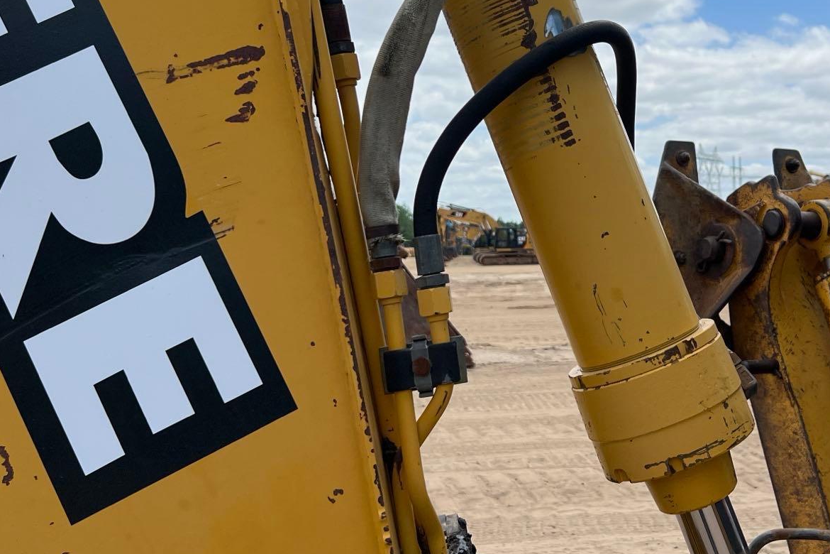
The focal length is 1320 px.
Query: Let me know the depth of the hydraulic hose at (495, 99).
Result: 58.6 in
